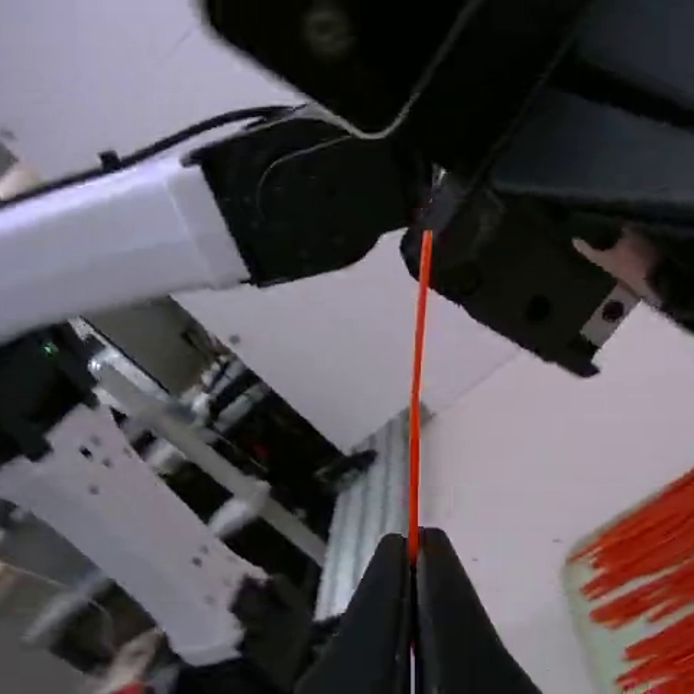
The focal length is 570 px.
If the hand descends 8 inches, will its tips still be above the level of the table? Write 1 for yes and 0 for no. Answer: 1
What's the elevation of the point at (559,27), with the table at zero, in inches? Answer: 13.5 inches
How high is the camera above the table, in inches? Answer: 13.8 inches
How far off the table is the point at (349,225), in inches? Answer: 13.3 inches
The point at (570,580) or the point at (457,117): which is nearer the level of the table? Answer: the point at (570,580)
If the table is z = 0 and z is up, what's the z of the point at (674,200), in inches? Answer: 12.5 inches
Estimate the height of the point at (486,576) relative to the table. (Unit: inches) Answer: 0.0 inches
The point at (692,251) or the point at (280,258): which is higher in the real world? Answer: the point at (280,258)
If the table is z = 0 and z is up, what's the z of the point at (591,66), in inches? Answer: 13.2 inches
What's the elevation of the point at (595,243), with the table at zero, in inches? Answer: 12.1 inches
